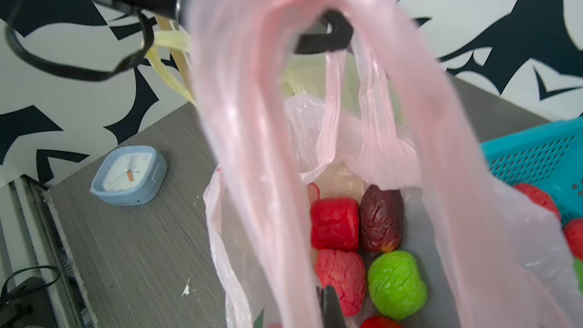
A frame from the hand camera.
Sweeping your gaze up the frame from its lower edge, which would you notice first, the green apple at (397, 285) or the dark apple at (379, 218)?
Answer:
the green apple
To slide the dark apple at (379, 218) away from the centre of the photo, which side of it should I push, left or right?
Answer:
left
